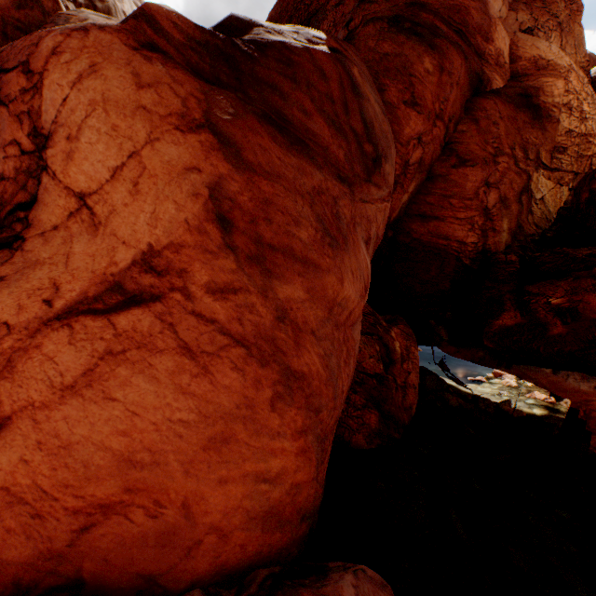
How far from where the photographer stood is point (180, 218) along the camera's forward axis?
6.46 metres

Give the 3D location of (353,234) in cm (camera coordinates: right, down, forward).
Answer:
(180, -207, 966)

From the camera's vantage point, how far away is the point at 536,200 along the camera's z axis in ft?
59.0

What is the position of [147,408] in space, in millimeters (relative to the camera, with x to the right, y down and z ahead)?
(-3036, 2228, 6016)

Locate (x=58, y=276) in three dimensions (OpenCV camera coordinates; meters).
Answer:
(-5.02, -0.46, 6.24)

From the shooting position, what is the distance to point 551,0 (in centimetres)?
2222

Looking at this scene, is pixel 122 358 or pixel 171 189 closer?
pixel 122 358

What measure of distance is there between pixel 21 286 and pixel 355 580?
975 centimetres

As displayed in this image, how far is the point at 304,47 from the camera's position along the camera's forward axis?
917 cm

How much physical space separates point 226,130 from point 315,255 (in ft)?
12.0

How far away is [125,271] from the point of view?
641 cm

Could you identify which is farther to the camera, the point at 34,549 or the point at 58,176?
the point at 58,176

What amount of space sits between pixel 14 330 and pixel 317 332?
6397mm

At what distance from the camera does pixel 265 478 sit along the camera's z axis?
6.81 meters

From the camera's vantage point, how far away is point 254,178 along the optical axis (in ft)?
23.5

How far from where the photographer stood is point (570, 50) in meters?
22.5

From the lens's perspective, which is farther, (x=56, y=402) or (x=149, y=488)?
(x=149, y=488)

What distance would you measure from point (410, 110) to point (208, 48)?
10.9m

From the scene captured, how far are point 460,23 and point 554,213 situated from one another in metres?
12.2

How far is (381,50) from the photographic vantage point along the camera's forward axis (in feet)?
48.9

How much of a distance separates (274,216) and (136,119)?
373 cm
